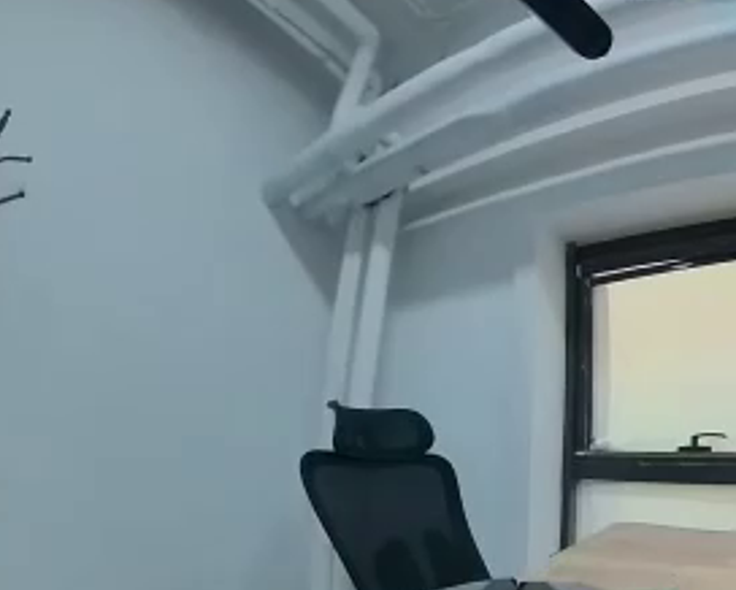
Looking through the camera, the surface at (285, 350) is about 6.4 ft away.
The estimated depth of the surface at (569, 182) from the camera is 4.5 ft.
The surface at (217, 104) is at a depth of 6.3 ft.
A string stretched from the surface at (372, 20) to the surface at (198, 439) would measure 7.4 ft.
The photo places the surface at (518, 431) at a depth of 3.9 ft.
